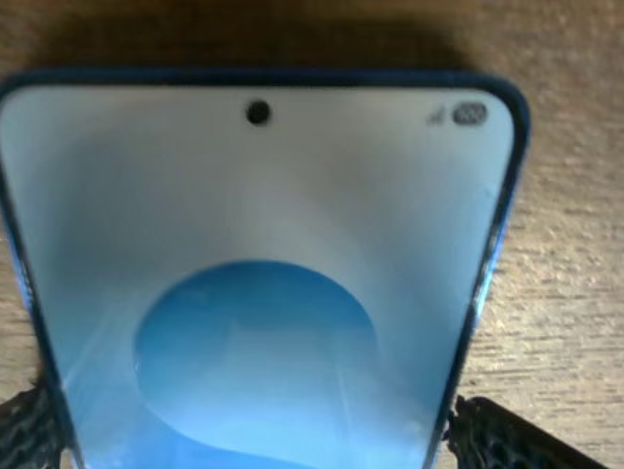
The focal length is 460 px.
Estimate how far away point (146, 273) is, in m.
0.070
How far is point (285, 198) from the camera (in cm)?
6.5
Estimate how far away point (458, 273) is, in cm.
7.3
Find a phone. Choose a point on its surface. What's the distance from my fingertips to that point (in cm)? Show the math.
Where the fingertips would meet: pixel (263, 417), depth: about 9.5 cm
Phone: pixel (256, 211), depth: about 6.6 cm
Forward = object depth - fingertip depth = 6.6 - 9.5 = -2.9 cm
Right of the fingertips: about -0.1 cm
Down from the fingertips: about -4.0 cm
Straight-line distance = sqrt(forward^2 + right^2 + down^2) = sqrt((-2.9)^2 + (-0.1)^2 + (-4.0)^2) = 4.9 cm
